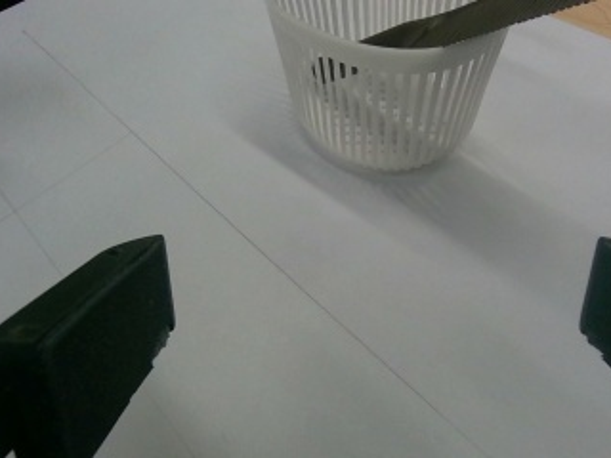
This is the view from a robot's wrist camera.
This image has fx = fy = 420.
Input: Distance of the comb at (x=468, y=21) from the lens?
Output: 17.5 cm
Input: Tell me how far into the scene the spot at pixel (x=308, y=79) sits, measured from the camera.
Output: 22.8 cm
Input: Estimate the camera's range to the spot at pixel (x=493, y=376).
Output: 19.2 cm
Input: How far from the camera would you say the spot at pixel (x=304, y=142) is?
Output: 28.6 cm
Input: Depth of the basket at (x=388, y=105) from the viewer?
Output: 20.8 cm
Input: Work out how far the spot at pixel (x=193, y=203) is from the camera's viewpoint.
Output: 27.3 cm
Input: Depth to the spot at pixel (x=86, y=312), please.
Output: 6.5 cm
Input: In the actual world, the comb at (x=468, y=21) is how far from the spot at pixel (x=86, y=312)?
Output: 18.3 cm
